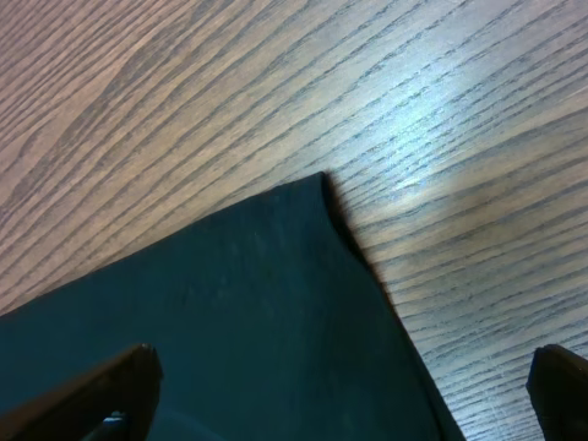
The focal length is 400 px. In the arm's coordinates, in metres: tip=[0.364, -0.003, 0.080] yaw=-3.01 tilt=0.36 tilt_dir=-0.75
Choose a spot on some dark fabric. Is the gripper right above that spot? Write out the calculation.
Dark fabric: at (254, 300)
Spot straight below the gripper: (390, 266)
Gap right in the image ≈ -0.068 m
Gap up in the image ≈ -0.022 m
Image right, in the arm's axes = (cos(yaw), sin(yaw)) = (cos(-3.01), sin(-3.01)) = (-0.991, -0.131)
Image up, in the arm's axes = (-sin(yaw), cos(yaw)) = (0.131, -0.991)
Move = gap right × image right + gap up × image up = -0.068 × (-0.991, -0.131) + (-0.022) × (0.131, -0.991) = (0.065, 0.031) m
Target = tip + move = (0.364, -0.003) + (0.065, 0.031) = (0.429, 0.028) m
Distance to move = √(0.065² + 0.031²) = 0.072 m
Lined up (within 0.02 m)? 0.072 ≥ 0.02, so no
